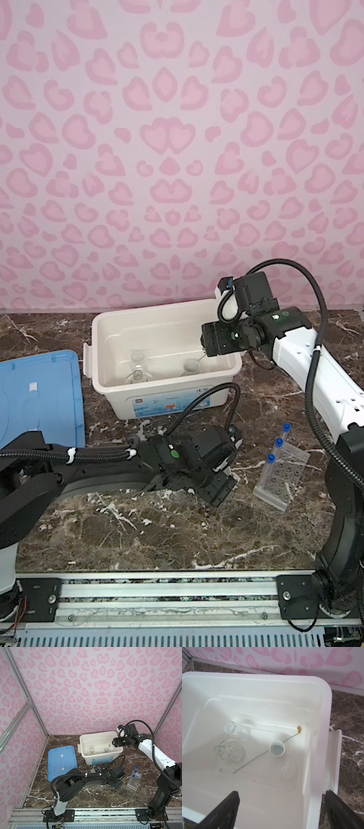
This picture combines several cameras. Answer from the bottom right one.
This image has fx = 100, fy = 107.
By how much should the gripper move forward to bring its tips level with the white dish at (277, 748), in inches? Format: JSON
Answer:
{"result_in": 7.5}
